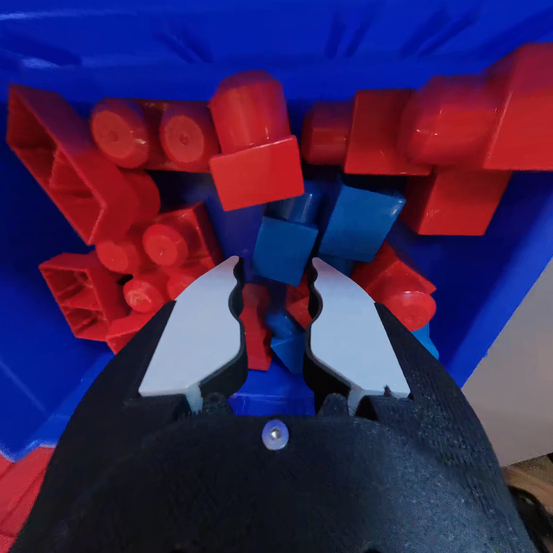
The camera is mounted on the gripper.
Distance from camera: which is greater, the surface at (508,346) or the surface at (391,353)? Reply in plain English.
The surface at (508,346) sits farther back.
Is it the surface at (552,120) or the surface at (382,124) that's farther from the camera? Reply in plain English.
That's the surface at (382,124).
Can you tell me whether the surface at (139,276) or the surface at (532,15) is closer to the camera? Reply in plain English.
Looks like the surface at (532,15).
What's the distance to the surface at (247,186) from the camera position? [centimeters] Reply in plain English.
About 8.4 centimetres from the camera.
Say how far the surface at (382,124) is from the surface at (247,186). [centimeters] Reply in plain English.
Somewhere around 6.4 centimetres.
